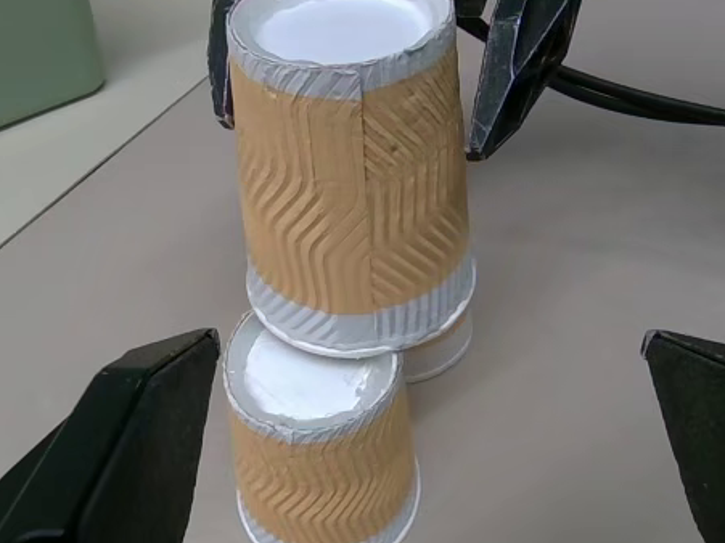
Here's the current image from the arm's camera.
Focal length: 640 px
Q1. Estimate the distance from the camera to point (x=45, y=97). [centimeters] Answer in JSON.
A1. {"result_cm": 43.4}

Q2. What's the range from the camera to the top cup at (x=352, y=166), in centimeters? Answer in JSON.
A2. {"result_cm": 14.3}

Q3. Who's farther from the camera here, point (x=351, y=359) or point (x=102, y=140)? Answer in JSON.
A3. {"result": "point (x=102, y=140)"}

